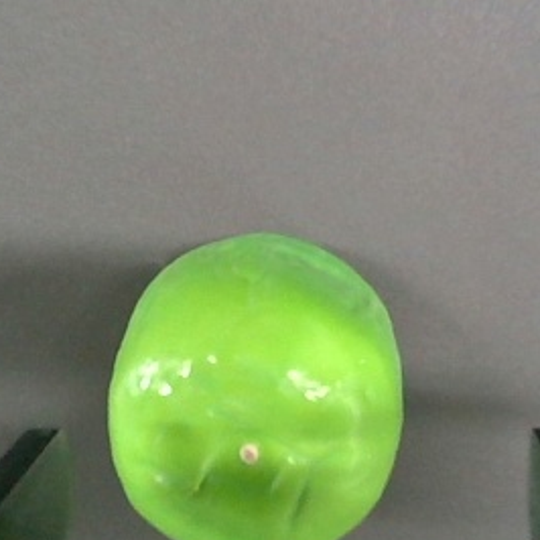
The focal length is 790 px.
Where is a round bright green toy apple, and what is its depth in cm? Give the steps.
Position in the image: (254, 394)
Endpoints: (110, 399), (400, 399)
Apparent size = 400 − 110 = 290 px
Real size ≈ 6.4 cm
Depth = focal length × real size / apparent size = 790 × 6.4 / 290 = 17.4 cm
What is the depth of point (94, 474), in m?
0.237
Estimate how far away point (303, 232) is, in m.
0.232
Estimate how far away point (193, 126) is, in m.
0.226
